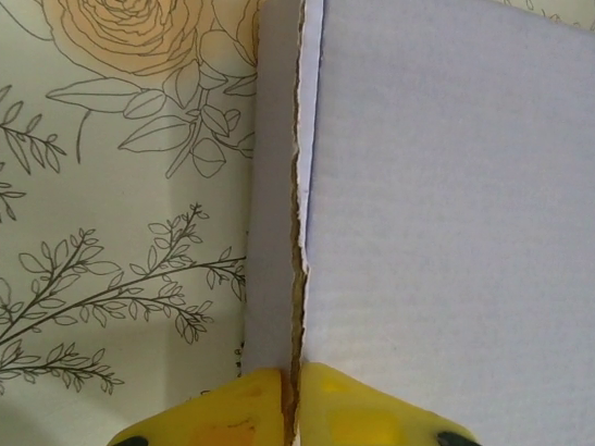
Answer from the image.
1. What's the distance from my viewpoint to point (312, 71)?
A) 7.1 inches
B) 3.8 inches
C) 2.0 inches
B
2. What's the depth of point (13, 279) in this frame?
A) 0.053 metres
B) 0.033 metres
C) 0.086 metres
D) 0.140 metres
C
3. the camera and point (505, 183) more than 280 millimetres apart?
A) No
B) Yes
A
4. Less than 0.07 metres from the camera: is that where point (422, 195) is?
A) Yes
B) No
B
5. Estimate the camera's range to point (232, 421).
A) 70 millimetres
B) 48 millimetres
A
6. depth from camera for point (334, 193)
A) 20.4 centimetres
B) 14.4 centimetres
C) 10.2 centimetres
C
